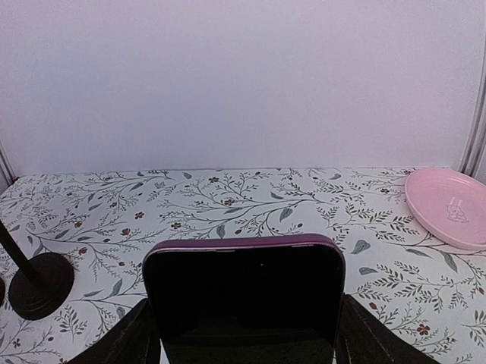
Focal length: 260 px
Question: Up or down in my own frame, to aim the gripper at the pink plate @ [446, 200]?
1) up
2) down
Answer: 2) down

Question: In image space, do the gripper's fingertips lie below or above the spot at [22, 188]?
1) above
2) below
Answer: 2) below

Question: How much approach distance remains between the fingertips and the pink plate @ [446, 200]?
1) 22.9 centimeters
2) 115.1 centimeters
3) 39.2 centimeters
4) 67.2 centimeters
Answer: 1) 22.9 centimeters

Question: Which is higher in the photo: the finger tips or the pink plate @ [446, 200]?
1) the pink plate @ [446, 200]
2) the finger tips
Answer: 1) the pink plate @ [446, 200]

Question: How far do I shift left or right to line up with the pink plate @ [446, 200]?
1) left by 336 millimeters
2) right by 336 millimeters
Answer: 2) right by 336 millimeters

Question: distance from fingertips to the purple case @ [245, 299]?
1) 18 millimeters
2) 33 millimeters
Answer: 1) 18 millimeters

